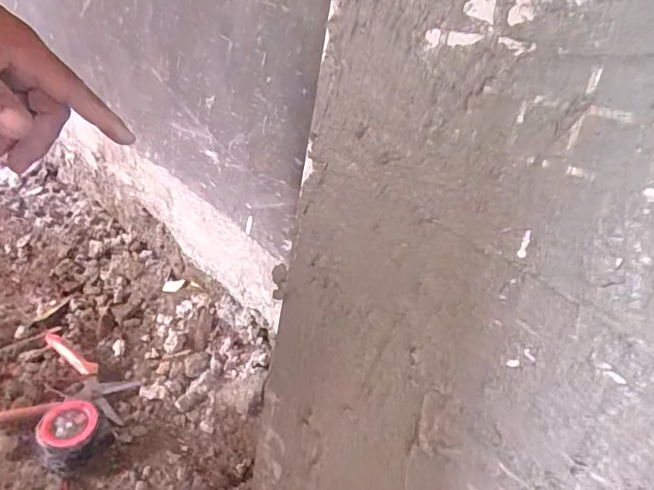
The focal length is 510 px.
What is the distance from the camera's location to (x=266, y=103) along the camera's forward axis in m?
0.462

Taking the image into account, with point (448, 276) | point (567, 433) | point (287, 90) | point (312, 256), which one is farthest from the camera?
point (287, 90)

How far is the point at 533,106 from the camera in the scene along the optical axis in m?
0.221

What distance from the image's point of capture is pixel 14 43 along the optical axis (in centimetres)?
31.2

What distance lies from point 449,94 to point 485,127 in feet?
0.078

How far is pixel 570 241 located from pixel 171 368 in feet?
1.930

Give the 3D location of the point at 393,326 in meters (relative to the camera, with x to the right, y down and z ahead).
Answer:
(0.038, 0.046, 0.289)

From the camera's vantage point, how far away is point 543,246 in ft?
0.738

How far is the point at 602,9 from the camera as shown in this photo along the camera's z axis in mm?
198

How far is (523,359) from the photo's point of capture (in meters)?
0.239

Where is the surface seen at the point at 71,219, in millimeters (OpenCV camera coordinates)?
(-499, -49, 985)

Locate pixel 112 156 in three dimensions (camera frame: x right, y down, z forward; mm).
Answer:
(-344, -141, 809)

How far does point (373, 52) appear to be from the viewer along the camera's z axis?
273 mm

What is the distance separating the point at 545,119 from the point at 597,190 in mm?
37

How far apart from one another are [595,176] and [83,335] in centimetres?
72.5

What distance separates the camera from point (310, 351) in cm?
34.4

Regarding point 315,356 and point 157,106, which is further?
point 157,106

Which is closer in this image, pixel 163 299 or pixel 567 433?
pixel 567 433

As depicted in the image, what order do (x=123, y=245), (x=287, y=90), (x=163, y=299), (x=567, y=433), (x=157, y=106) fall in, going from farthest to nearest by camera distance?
(x=123, y=245) → (x=163, y=299) → (x=157, y=106) → (x=287, y=90) → (x=567, y=433)

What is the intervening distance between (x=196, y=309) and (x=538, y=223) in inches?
23.64

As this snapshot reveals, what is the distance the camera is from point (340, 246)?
1.021ft

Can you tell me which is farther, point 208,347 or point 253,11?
point 208,347

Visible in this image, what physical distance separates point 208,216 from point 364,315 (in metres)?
0.374
